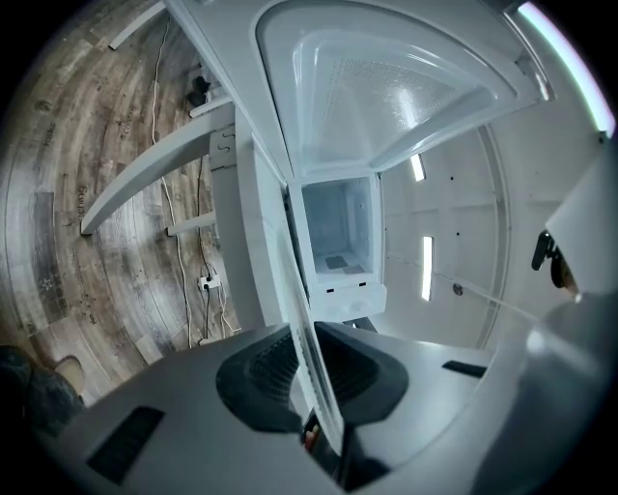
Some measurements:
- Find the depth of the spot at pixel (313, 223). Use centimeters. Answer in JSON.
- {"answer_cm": 60.8}
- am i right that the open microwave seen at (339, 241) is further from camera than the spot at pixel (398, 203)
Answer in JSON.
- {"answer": false}
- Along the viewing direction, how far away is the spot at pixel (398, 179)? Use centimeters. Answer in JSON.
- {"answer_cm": 347.5}
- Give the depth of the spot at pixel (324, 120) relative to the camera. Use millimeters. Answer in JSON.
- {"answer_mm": 116}
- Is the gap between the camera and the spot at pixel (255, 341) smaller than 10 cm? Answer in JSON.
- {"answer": true}
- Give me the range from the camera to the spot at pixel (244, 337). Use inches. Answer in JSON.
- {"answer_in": 3.0}
